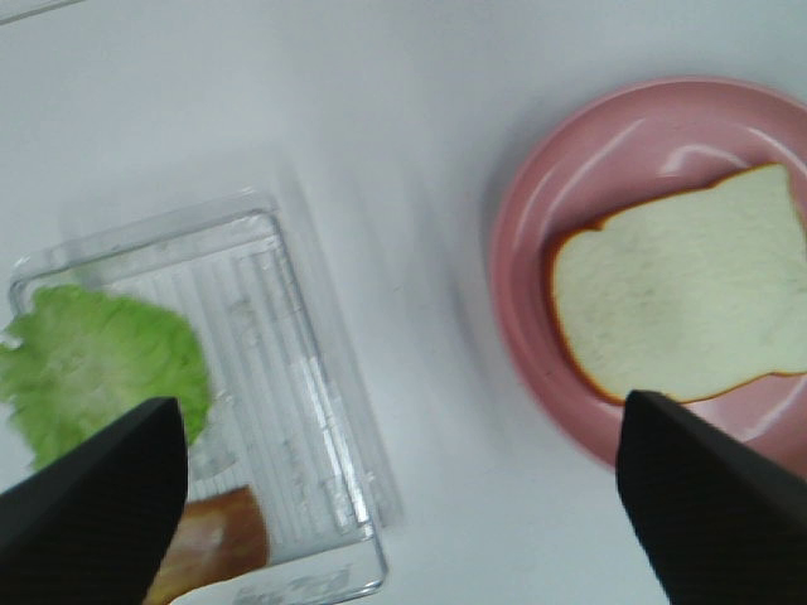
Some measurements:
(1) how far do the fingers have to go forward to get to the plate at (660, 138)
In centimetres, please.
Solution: 22.7 centimetres.
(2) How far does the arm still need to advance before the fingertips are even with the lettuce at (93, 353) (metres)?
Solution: 0.191 metres.
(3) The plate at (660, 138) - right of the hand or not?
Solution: Yes.
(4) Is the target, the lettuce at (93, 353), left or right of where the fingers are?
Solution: Left.
